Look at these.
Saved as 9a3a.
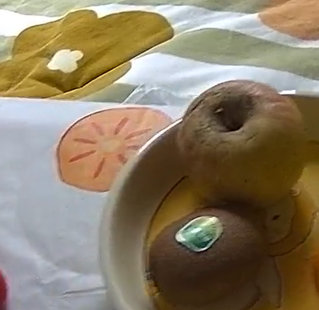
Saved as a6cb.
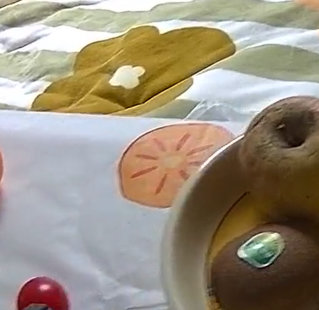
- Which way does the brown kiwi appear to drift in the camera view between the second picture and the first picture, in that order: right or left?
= left
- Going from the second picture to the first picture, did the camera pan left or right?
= right
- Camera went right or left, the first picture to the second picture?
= left
